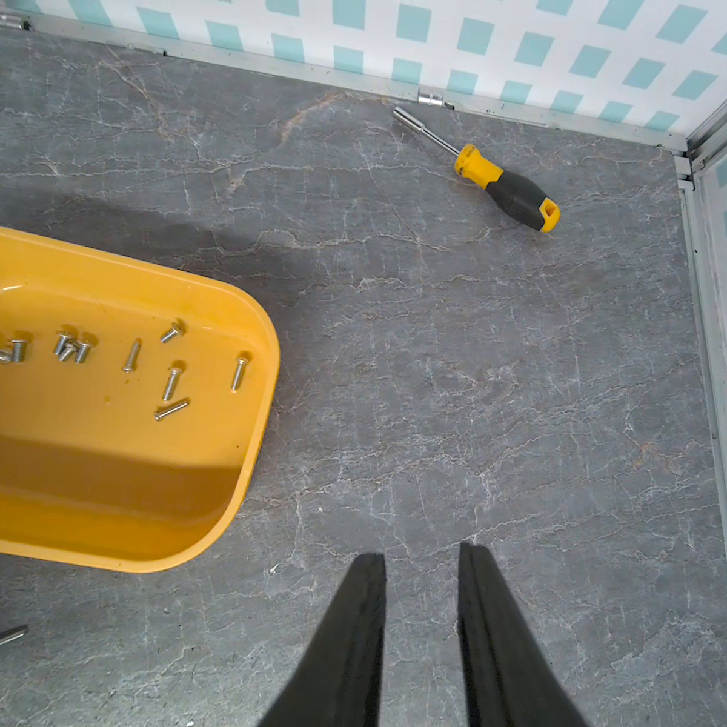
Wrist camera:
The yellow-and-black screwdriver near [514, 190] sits 35.3 cm from the gripper's fingertips.
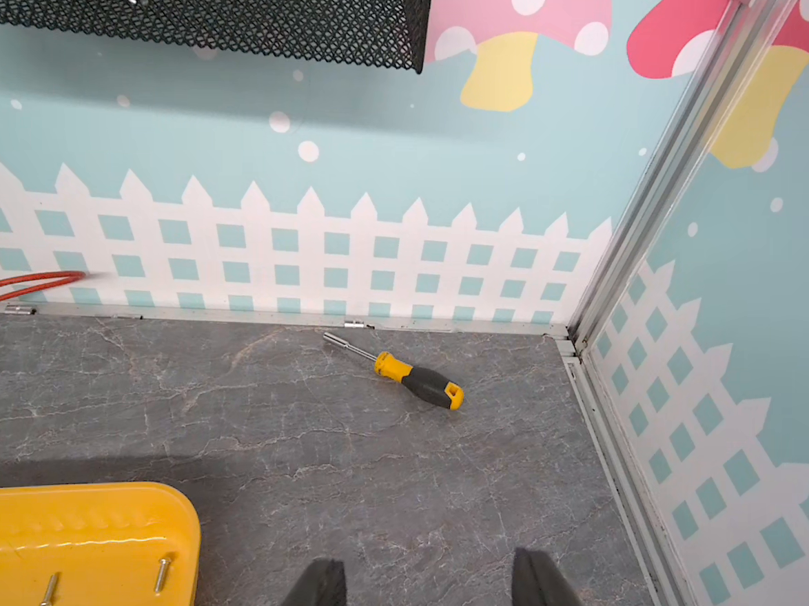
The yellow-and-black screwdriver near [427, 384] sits 43.6 cm from the gripper's fingertips.
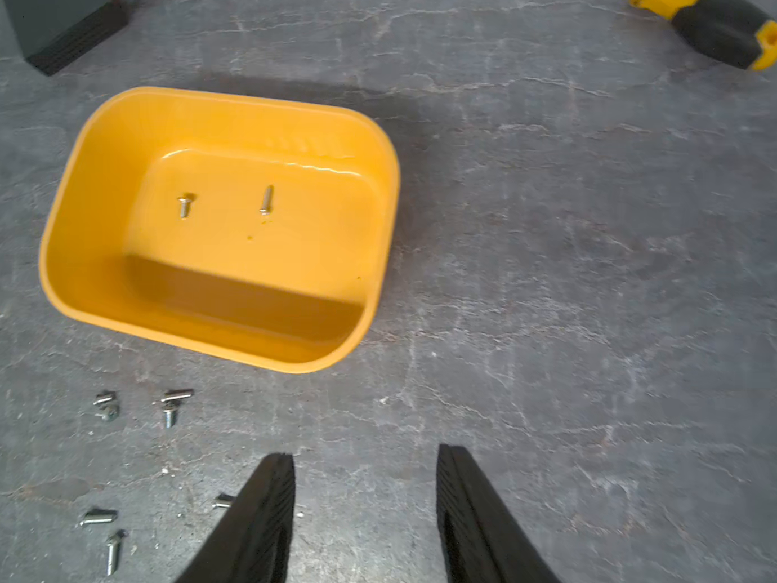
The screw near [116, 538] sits 29.7 cm from the gripper's fingertips.
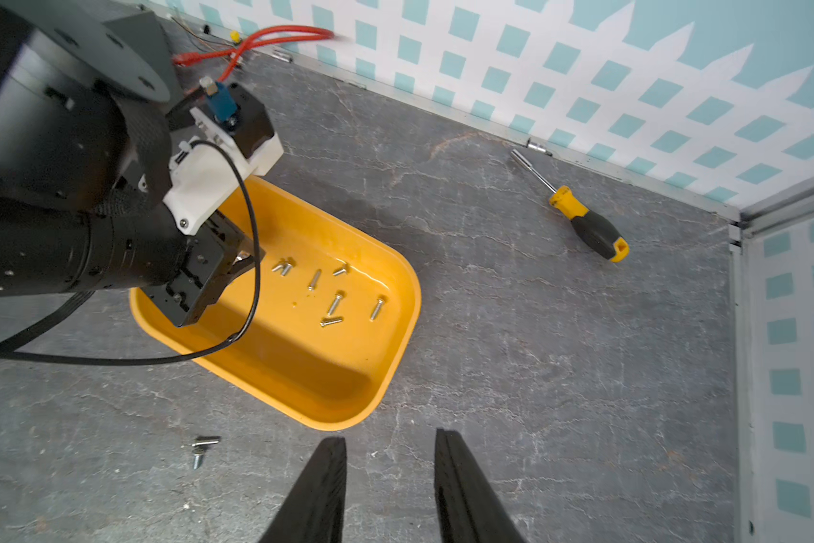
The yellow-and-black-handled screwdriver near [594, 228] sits 40.3 cm from the gripper's fingertips.
